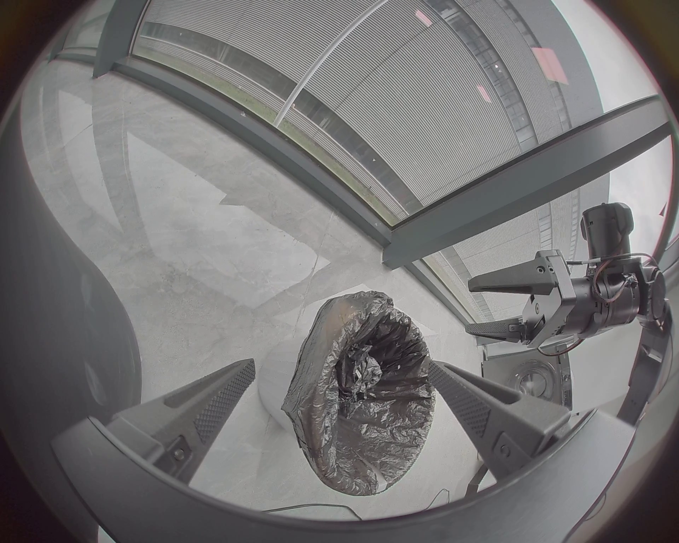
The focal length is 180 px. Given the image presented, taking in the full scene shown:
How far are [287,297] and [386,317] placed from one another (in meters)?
0.238

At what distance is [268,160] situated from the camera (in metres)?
0.451

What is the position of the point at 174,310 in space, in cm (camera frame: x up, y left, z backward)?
(-6.1, 27.2, -23.4)

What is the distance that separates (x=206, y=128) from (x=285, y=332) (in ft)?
1.857

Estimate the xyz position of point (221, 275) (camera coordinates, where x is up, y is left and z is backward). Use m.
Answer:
(-0.005, 0.221, -0.305)

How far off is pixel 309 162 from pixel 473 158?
50.1 cm

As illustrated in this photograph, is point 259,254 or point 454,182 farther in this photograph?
point 454,182

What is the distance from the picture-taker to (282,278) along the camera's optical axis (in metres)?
0.391

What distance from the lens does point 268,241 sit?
391 mm

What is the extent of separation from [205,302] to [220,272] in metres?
0.063

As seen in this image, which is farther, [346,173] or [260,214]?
[346,173]

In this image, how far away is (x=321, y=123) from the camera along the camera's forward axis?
1.462 feet

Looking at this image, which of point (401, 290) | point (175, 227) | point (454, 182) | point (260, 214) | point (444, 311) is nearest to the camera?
point (175, 227)

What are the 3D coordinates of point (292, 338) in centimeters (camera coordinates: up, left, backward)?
(-13.7, 10.0, -36.6)

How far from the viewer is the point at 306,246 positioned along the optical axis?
0.458m

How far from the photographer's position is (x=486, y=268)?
0.832 meters

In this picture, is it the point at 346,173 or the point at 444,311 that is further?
the point at 444,311

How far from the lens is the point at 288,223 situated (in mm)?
438

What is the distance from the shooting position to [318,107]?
0.402 meters

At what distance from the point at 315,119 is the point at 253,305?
20.98 inches

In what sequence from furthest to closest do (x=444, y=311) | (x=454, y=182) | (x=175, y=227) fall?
(x=444, y=311)
(x=454, y=182)
(x=175, y=227)

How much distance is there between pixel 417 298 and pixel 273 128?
0.839 metres

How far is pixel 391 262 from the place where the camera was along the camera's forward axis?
0.663m
